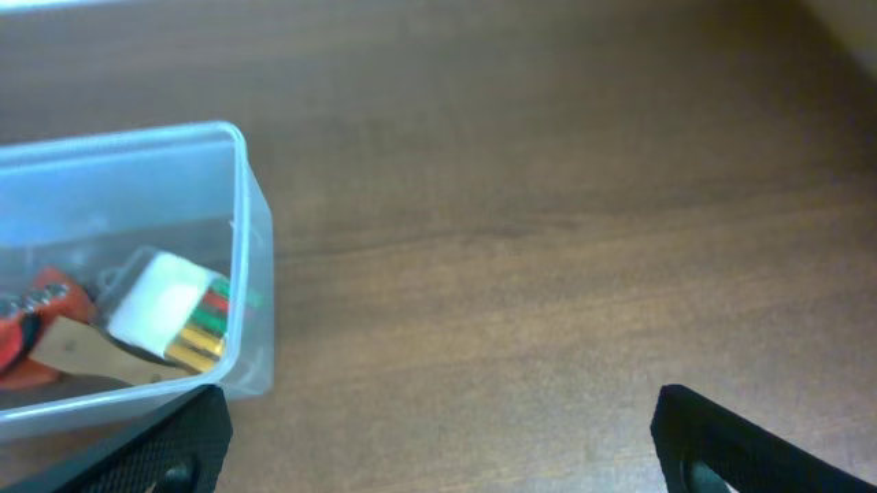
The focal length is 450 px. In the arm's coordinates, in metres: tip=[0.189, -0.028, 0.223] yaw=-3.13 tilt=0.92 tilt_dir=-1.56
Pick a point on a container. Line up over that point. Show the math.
Container: at (107, 193)
Spot straight below the gripper: (434, 460)
Offset right in the image ≈ -0.259 m
Offset up in the image ≈ 0.186 m
Image right, in the arm's axes = (cos(yaw), sin(yaw)) = (cos(-3.13), sin(-3.13)) = (-1.000, -0.012)
Image up, in the arm's axes = (-sin(yaw), cos(yaw)) = (0.012, -1.000)
Move = offset right * image right + offset up * image up = -0.259 * (-1.000, -0.012) + 0.186 * (0.012, -1.000) = (0.261, -0.183) m
Goal = tip + move = (0.189, -0.028) + (0.261, -0.183) = (0.450, -0.211) m
Distance to move = sqrt(0.261^2 + (-0.183)^2) = 0.319 m
Lined up before moving (within 0.02 m)? 0.319 >= 0.02, so no
